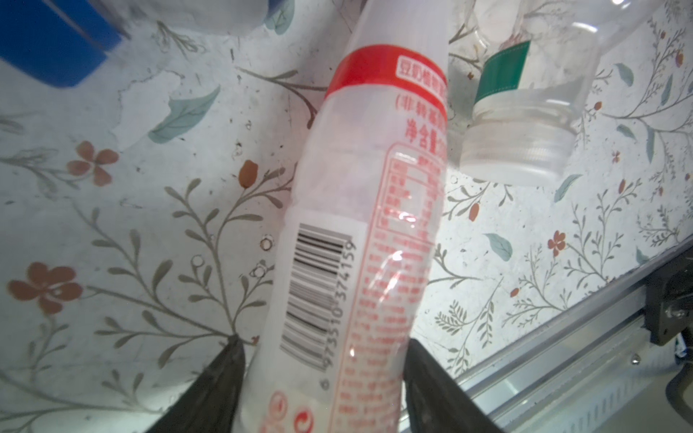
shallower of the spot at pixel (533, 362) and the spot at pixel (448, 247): the spot at pixel (448, 247)
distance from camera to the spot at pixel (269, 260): 4.5in
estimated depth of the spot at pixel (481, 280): 6.2in
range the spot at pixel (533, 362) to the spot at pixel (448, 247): 5.2in
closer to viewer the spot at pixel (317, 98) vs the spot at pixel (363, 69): the spot at pixel (363, 69)
